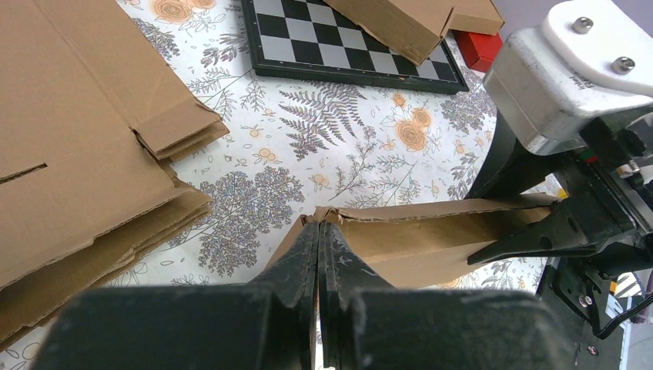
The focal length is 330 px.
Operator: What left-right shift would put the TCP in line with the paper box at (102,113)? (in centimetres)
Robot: left by 17.8cm
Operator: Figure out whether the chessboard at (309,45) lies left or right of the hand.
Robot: left
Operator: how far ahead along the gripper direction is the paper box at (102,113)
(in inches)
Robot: about 5.2in
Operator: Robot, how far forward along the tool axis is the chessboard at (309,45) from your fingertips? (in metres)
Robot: about 0.299m
